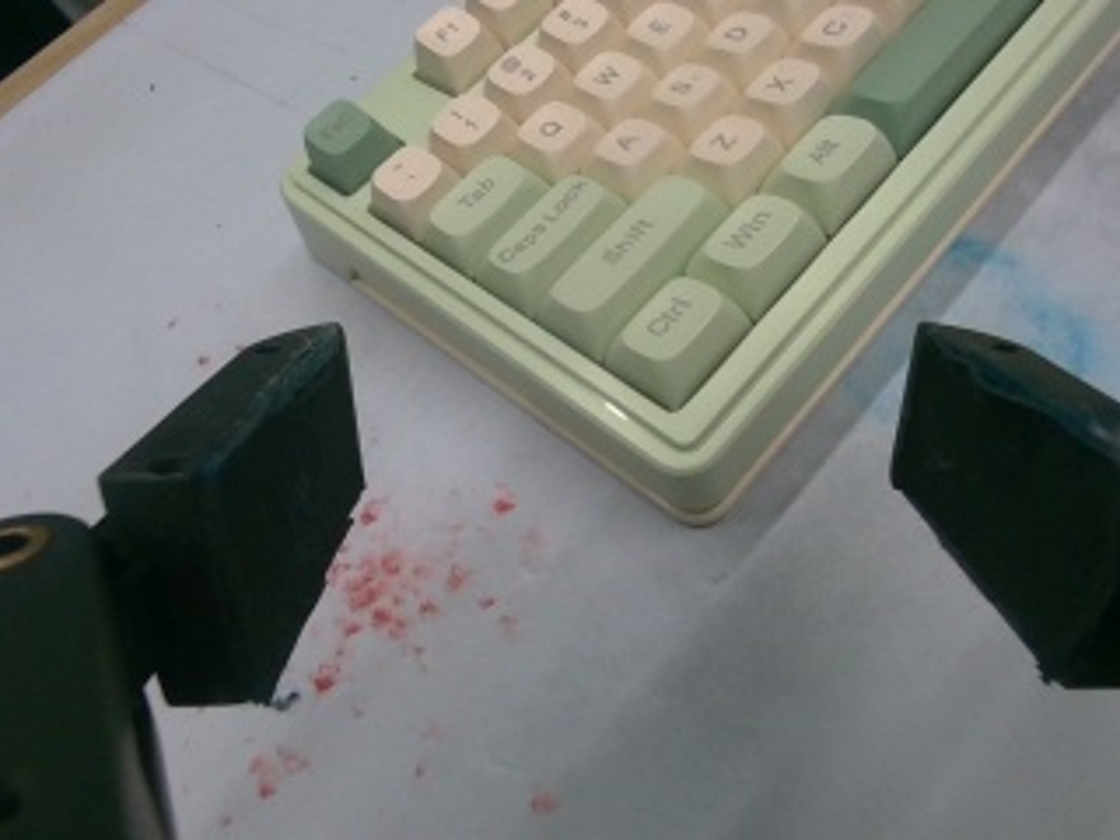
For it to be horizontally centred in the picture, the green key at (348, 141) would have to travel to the right.
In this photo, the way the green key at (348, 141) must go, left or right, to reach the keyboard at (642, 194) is right.
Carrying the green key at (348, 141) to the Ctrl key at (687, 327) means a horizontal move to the right in the frame.
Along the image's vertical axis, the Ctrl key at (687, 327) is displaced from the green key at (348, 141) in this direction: down.
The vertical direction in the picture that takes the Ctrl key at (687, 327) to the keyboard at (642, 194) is up.
